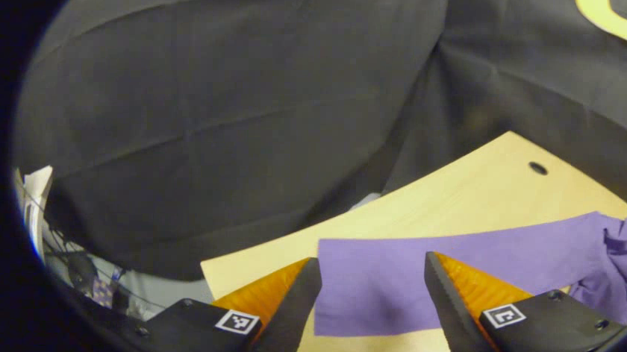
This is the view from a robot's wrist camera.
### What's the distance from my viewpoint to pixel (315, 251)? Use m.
0.286 metres

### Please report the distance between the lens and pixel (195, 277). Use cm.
97.4 centimetres

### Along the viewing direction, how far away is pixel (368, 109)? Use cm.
86.4 centimetres

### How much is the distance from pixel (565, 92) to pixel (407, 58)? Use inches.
24.6 inches

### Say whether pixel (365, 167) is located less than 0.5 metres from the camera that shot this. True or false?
false

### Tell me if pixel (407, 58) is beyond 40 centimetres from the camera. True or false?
true

